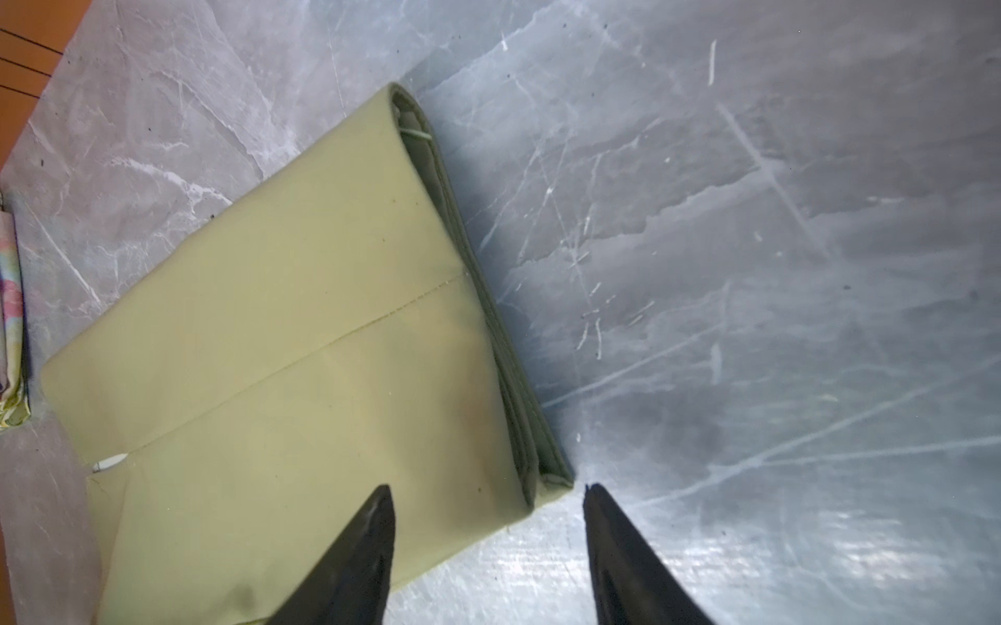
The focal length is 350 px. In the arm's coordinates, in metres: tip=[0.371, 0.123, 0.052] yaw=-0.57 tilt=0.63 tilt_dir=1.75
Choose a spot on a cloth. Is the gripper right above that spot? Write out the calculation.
Cloth: pixel (300, 370)
Spot straight below the gripper: (532, 456)
Offset right in the image ~ -0.102 m
Offset up in the image ~ 0.022 m
Image right, in the arm's axes = (cos(yaw), sin(yaw)) = (cos(-0.57), sin(-0.57)) = (0.842, -0.540)
Image up, in the arm's axes = (-sin(yaw), cos(yaw)) = (0.540, 0.842)
Move = offset right * image right + offset up * image up = -0.102 * (0.842, -0.540) + 0.022 * (0.540, 0.842) = (-0.074, 0.074) m
Goal = tip + move = (0.371, 0.123) + (-0.074, 0.074) = (0.297, 0.197) m
Length of the move = sqrt((-0.074)**2 + 0.074**2) = 0.105 m
Lined up (within 0.02 m)? 0.105 >= 0.02, so no
